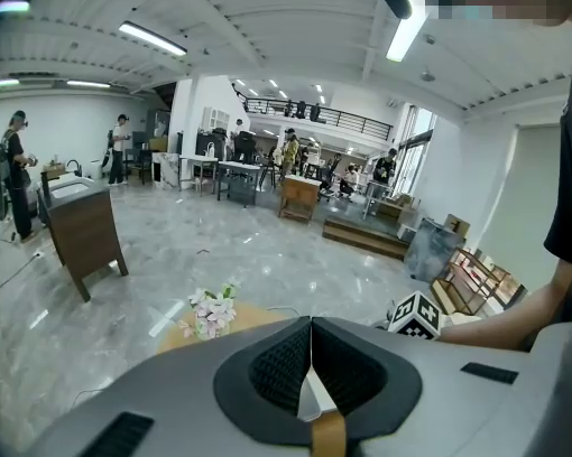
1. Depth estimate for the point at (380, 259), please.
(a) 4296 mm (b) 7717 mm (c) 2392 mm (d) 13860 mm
(c)
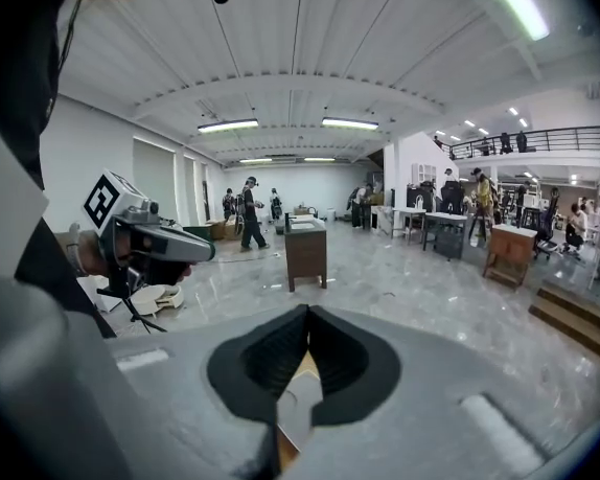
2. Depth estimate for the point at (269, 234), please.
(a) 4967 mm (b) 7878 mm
(a)
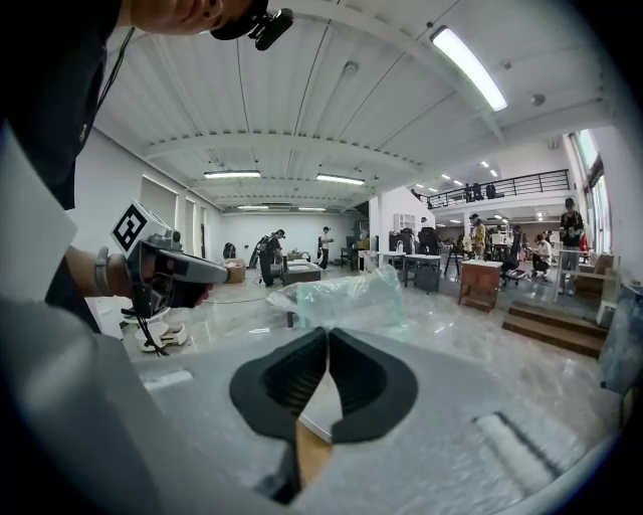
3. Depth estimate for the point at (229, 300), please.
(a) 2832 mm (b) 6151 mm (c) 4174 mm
(a)
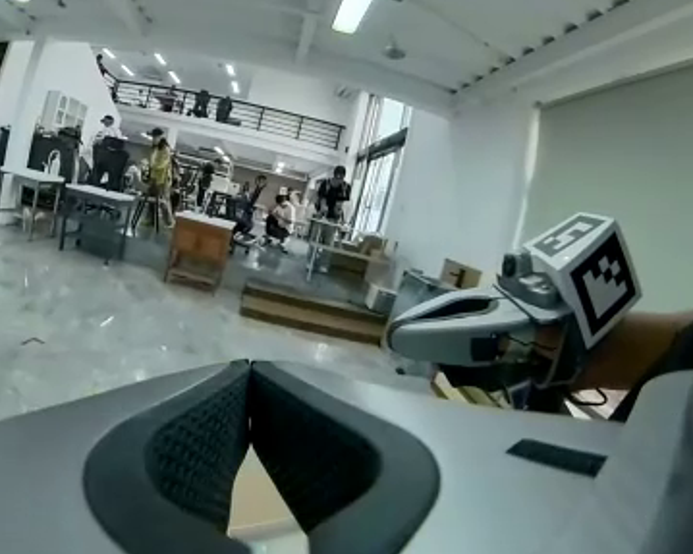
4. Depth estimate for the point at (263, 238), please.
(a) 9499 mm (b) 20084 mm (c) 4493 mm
(c)
